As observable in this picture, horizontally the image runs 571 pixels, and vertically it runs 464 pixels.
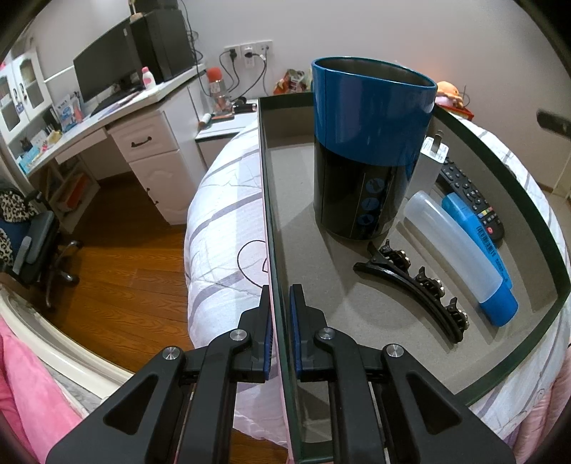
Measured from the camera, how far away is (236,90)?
1.00 m

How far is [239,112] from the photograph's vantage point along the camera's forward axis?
0.94 meters

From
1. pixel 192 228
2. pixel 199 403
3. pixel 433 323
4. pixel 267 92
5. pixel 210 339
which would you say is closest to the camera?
pixel 199 403

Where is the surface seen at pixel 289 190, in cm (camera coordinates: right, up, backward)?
(0.9, 3.8, -18.7)

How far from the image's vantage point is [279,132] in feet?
0.77

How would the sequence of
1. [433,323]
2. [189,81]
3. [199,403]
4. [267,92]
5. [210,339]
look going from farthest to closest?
[267,92] > [189,81] > [210,339] > [433,323] > [199,403]

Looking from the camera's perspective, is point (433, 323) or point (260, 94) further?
point (260, 94)

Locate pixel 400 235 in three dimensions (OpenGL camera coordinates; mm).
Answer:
(91, 0, -148)

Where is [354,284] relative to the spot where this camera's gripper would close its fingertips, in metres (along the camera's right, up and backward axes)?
(0.047, 0.003, -0.001)

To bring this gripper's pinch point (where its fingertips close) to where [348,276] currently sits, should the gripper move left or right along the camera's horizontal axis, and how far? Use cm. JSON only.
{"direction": "right", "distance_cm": 4.4}

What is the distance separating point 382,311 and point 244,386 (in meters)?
0.10

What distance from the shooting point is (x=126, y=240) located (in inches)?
44.21

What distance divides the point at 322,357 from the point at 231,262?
0.10 metres

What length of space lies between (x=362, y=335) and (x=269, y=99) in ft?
0.77

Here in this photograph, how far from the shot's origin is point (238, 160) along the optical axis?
228 mm

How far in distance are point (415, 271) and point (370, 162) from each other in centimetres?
8.5

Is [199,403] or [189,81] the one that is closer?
[199,403]

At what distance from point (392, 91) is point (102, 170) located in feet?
7.42

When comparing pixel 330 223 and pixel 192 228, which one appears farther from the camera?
pixel 192 228

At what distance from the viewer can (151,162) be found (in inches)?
31.08

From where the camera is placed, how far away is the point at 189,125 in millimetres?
823

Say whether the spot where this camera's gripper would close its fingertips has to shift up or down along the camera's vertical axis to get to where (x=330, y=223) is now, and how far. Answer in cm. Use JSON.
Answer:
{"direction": "up", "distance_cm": 4.2}

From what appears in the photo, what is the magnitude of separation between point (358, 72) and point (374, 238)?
0.11 m

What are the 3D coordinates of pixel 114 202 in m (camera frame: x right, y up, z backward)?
(-1.319, 0.253, -1.379)

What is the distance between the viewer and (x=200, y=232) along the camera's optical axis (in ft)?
0.58

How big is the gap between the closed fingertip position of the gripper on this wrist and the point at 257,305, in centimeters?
1.8

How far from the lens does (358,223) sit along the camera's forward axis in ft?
0.44
